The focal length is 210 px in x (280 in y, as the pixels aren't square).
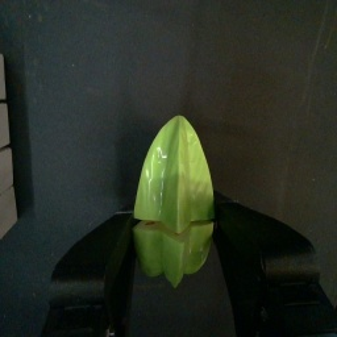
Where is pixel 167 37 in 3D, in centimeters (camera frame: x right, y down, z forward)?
(-0.1, -6.5, 13.5)

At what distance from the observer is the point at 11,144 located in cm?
13.8

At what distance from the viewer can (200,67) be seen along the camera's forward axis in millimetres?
142

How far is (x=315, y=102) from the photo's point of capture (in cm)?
15.8

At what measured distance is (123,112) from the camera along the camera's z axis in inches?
5.58

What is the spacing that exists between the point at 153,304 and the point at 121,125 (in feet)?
0.389

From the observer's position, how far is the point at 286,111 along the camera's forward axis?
157 millimetres

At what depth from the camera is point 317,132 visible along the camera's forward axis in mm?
164

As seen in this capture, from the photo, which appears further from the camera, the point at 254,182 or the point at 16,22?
the point at 254,182

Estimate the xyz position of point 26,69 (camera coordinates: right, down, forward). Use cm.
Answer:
(-9.1, -4.8, 13.0)

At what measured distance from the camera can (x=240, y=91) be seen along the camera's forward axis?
5.86 inches

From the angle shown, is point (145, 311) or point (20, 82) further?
point (145, 311)

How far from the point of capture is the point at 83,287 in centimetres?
6.9

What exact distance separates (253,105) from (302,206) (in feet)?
0.273

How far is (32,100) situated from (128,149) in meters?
0.066

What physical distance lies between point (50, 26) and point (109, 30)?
0.036 meters

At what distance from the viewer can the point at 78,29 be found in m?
0.128

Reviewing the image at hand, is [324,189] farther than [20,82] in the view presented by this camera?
Yes

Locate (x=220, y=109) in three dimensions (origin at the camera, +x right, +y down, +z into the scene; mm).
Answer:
(37, -33, 150)

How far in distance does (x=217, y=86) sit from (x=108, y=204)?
0.338 ft

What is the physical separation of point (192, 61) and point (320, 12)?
0.094 metres
